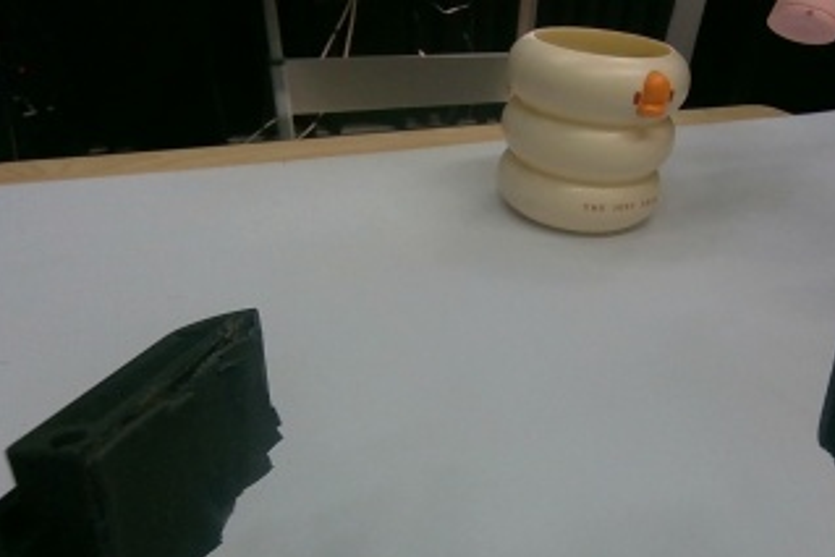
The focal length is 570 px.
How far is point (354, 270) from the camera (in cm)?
28.9
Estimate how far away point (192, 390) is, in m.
0.067
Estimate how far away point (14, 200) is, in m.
0.322
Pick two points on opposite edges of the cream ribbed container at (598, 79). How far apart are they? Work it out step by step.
True span ~ 9.6 cm
Opposite edges: (503, 122), (672, 139)
Span in pixels = sqrt((672 - 503)**2 + (139 - 122)**2) = 170 px
